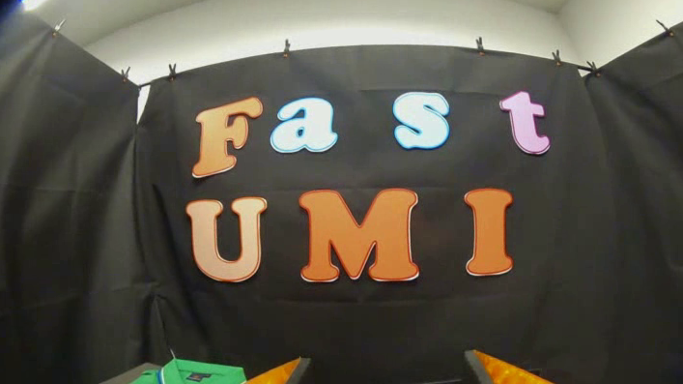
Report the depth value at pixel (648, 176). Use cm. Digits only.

74.1

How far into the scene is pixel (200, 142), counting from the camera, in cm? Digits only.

109.9

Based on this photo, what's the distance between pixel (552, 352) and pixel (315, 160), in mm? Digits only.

1181

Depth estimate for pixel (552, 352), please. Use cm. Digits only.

78.6

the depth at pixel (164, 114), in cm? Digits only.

111.1

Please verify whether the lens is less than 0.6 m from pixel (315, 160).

no

